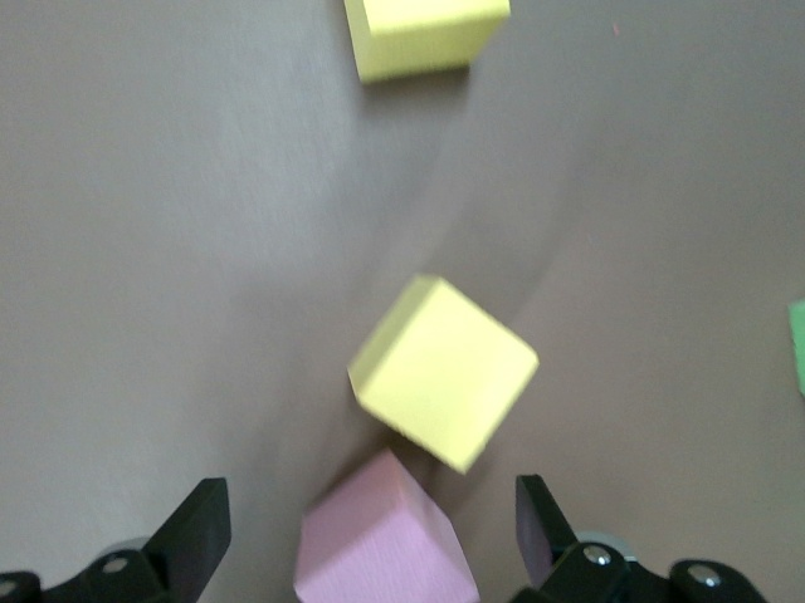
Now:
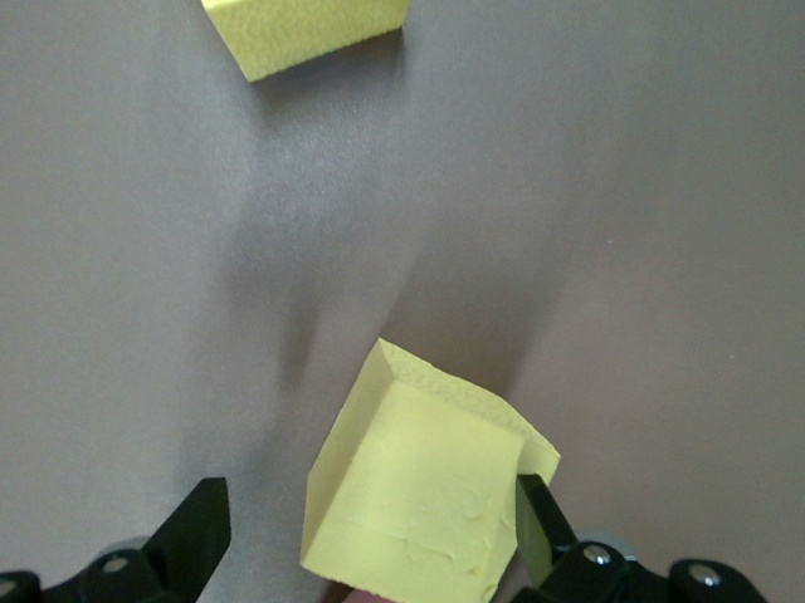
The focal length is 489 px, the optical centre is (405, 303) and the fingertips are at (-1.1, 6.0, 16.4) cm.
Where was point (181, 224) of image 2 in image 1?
[292, 168]
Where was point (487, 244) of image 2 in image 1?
[504, 223]
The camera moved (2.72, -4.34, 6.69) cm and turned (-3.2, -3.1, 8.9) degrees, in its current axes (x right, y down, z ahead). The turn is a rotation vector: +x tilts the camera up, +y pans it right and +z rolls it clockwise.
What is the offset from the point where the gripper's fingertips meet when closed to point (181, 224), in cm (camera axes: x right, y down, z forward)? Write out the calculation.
Same point in image 1: (292, 168)
Lens distortion: small
Without the rotation = (292, 168) rotated by (3.2, 3.1, -8.9) degrees = (296, 157)
Disparity in x = 296 − 181 = 115 px
Pixels from centre = 296 − 405 = -109 px
Depth = (focal length × move right − pixels from centre × move ahead) / disparity = (489 × 2.72 − (-109) × 6.69) / 115 = (1330.08 − (-729.21)) / 115 = 2059.29 / 115 = 17.9 cm
Right of the camera = (x − centre x) × depth / focal length = (181 − 405) × 17.9 / 489 = -8.2 cm
Down from the camera = (y − centre y) × depth / focal length = (224 − 303) × 17.9 / 489 = -2.9 cm
From the fingertips = (right, down, depth) − fingertips = (-8.2, -2.9, 17.9) − (-1.1, 6.0, 16.4) = (-7.1, -8.9, 1.5) cm
Between the fingers? no
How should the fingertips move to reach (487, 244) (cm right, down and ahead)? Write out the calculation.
Same point in image 1: (504, 223)
Lens distortion: small
Without the rotation = (504, 223) rotated by (3.2, 3.1, -8.9) degrees = (517, 177)
Disparity in y = 177 − 244 = -67 px
Pixels from centre = 177 − 303 = -126 px
Depth = (focal length × move down − pixels from centre × move ahead) / disparity = (489 × (-4.34) − (-126) × 6.69) / (-67) = (-2122.26 − (-842.94)) / (-67) = -1279.32 / (-67) = 19.1 cm
Right of the camera = (x − centre x) × depth / focal length = (487 − 405) × 19.1 / 489 = 3.2 cm
Down from the camera = (y − centre y) × depth / focal length = (244 − 303) × 19.1 / 489 = -2.3 cm
From the fingertips = (right, down, depth) − fingertips = (3.2, -2.3, 19.1) − (-1.1, 6.0, 16.4) = (4.3, -8.3, 2.7) cm
Between the fingers? no
